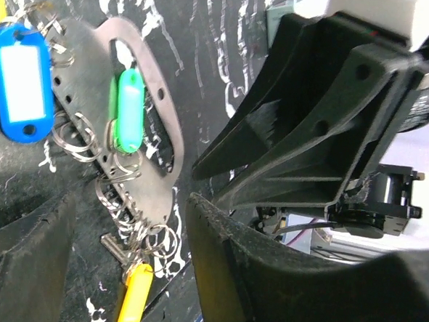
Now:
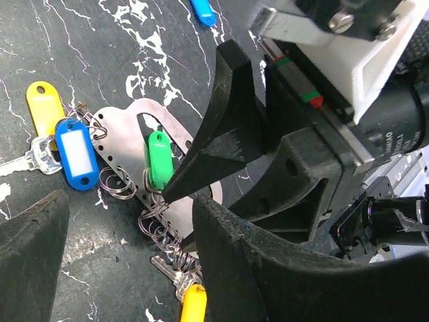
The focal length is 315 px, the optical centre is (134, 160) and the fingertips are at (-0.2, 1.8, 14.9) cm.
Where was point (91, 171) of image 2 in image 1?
[41, 116]
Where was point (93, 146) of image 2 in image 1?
[50, 77]
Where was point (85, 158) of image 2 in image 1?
[36, 94]
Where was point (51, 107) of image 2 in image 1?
out of view
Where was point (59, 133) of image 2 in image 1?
out of view
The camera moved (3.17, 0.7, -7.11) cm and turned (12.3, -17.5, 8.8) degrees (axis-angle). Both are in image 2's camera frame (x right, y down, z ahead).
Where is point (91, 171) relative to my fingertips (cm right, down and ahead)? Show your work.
Same point in image 1: (41, 116)
Lens distortion: small
Without the rotation = (41, 116) rotated by (-12.3, 17.5, -8.8) degrees = (140, 191)
Disparity in x = 140 - 91 = 49 px
Pixels from centre = 140 - 134 = 6 px
Depth = (focal length · move right - pixels from centre · move ahead) / disparity = (315 · 3.17 - 6 · (-7.11)) / 49 = (998.55 - (-42.66)) / 49 = 1041.21 / 49 = 21.2 cm
Right of the camera = (x - centre x) · depth / focal length = (91 - 134) · 21.2 / 315 = -2.9 cm
Down from the camera = (y - centre y) · depth / focal length = (171 - 160) · 21.2 / 315 = 0.7 cm
From the fingertips = (right, down, depth) - fingertips = (-2.9, 0.7, 21.2) - (-0.2, 1.8, 14.9) = (-2.7, -1.1, 6.3) cm
Between the fingers? no
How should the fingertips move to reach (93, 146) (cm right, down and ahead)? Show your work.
Same point in image 1: (50, 77)
Lens distortion: small
Without the rotation = (50, 77) rotated by (-12.3, 17.5, -8.8) degrees = (143, 154)
Disparity in x = 143 - 93 = 50 px
Pixels from centre = 143 - 134 = 9 px
Depth = (focal length · move right - pixels from centre · move ahead) / disparity = (315 · 3.17 - 9 · (-7.11)) / 50 = (998.55 - (-63.99)) / 50 = 1062.54 / 50 = 21.3 cm
Right of the camera = (x - centre x) · depth / focal length = (93 - 134) · 21.3 / 315 = -2.8 cm
Down from the camera = (y - centre y) · depth / focal length = (146 - 160) · 21.3 / 315 = -0.9 cm
From the fingertips = (right, down, depth) - fingertips = (-2.8, -0.9, 21.3) - (-0.2, 1.8, 14.9) = (-2.6, -2.7, 6.4) cm
Between the fingers? no
